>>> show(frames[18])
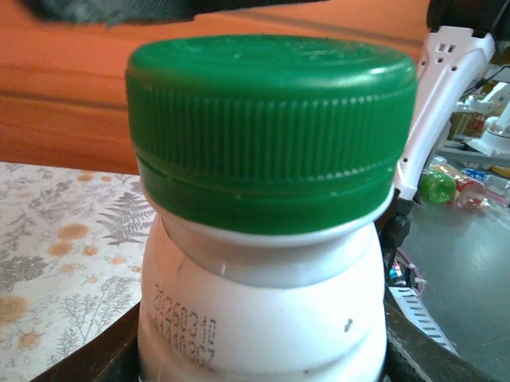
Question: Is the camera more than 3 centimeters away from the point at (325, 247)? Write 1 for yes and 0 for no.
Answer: 1

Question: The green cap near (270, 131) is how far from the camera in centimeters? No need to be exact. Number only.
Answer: 4

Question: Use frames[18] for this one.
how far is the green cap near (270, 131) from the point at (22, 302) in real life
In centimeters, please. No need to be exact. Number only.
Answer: 42

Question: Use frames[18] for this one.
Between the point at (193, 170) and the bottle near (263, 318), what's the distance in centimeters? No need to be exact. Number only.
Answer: 3

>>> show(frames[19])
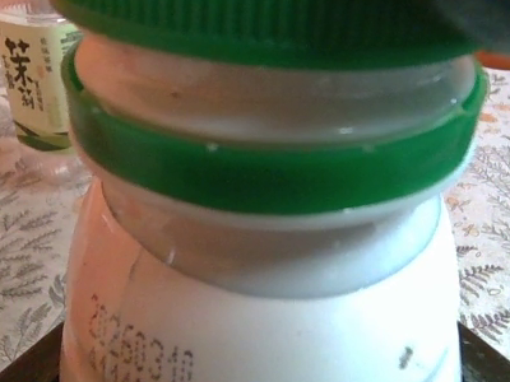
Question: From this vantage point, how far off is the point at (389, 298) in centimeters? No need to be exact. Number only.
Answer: 6

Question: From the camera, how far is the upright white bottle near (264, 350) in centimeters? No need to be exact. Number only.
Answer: 6

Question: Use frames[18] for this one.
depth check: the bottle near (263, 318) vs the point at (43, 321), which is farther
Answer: point at (43, 321)

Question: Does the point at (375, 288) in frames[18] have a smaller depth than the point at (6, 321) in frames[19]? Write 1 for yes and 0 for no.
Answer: 1

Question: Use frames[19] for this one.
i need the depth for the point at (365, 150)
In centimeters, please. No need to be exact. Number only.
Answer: 5

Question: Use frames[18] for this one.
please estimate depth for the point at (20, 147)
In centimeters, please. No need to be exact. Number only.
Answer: 64

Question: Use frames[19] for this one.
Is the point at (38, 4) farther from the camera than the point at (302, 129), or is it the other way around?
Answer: point at (38, 4)

